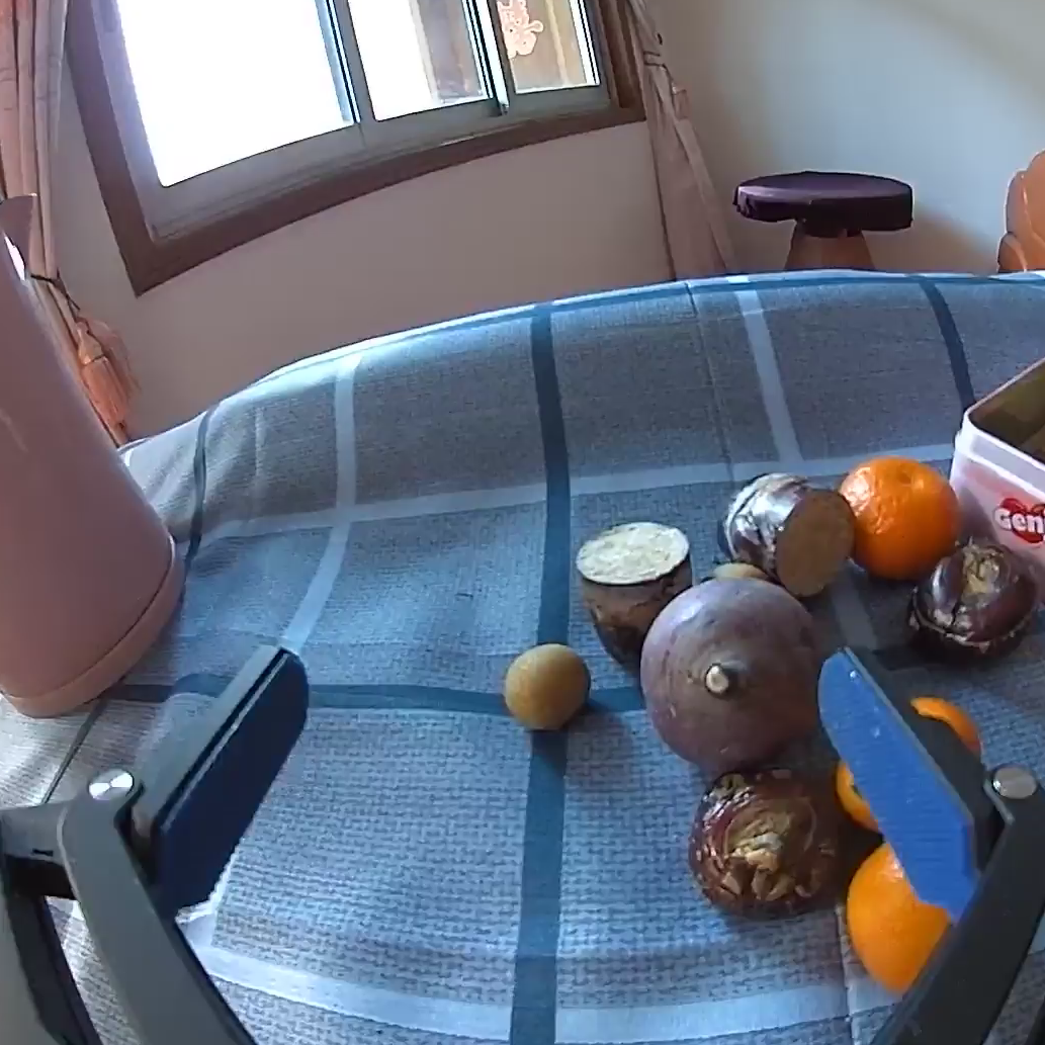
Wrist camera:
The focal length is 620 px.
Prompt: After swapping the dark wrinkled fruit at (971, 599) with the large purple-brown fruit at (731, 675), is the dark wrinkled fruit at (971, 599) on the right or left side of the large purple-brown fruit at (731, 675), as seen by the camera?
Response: left

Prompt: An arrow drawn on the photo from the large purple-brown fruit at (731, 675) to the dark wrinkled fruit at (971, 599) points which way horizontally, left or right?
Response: right

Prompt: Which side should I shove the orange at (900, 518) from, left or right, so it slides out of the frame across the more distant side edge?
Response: right

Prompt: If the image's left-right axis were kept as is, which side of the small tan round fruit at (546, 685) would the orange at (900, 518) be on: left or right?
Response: right

